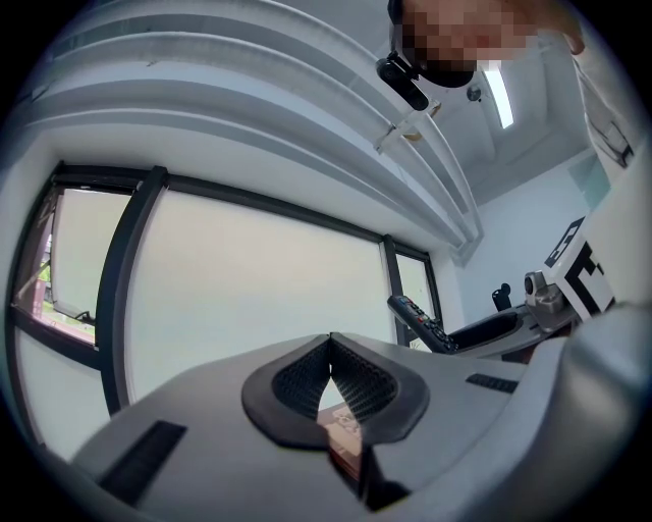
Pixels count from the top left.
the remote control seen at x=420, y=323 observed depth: 14.7cm
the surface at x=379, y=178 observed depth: 100.9cm
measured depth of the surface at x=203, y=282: 56.3cm
